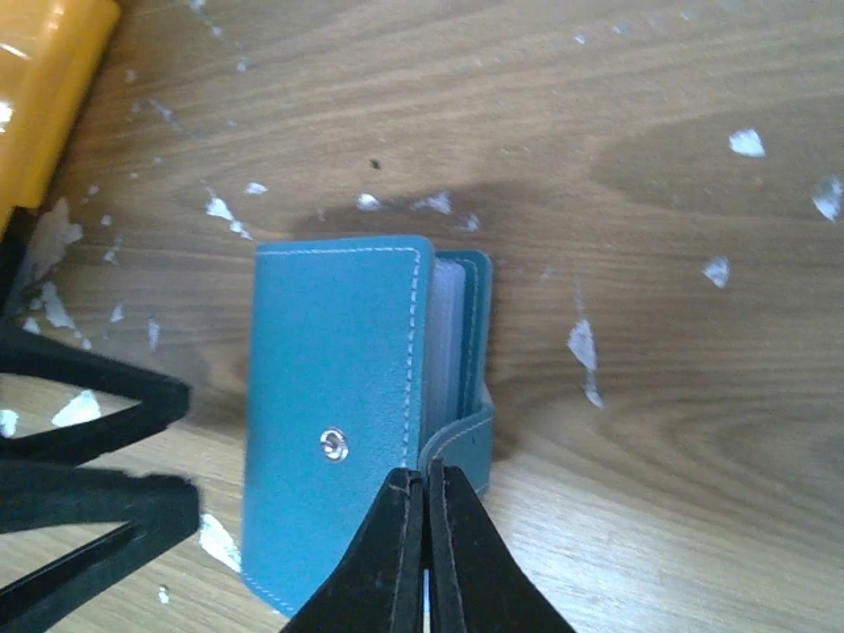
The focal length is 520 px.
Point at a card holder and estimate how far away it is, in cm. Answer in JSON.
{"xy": [344, 322], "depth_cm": 13.0}
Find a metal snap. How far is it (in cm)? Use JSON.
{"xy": [335, 449], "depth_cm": 13.0}
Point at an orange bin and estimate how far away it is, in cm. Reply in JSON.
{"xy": [54, 40], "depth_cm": 19.7}
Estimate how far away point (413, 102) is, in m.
0.16
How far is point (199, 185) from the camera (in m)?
0.20
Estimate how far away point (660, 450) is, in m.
0.13
